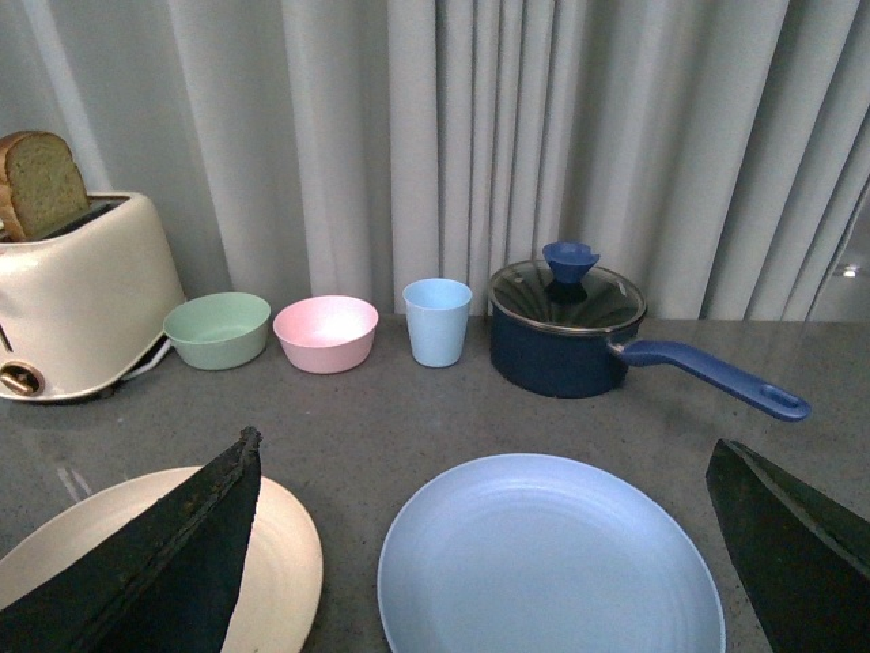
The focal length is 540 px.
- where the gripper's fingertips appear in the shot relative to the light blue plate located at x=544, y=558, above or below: above
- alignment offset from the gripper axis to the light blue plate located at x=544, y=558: 72 mm right, then 272 mm down
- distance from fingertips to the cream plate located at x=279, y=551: 335 mm
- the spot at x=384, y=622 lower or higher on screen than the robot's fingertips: lower
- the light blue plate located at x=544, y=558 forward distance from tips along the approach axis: 185 mm
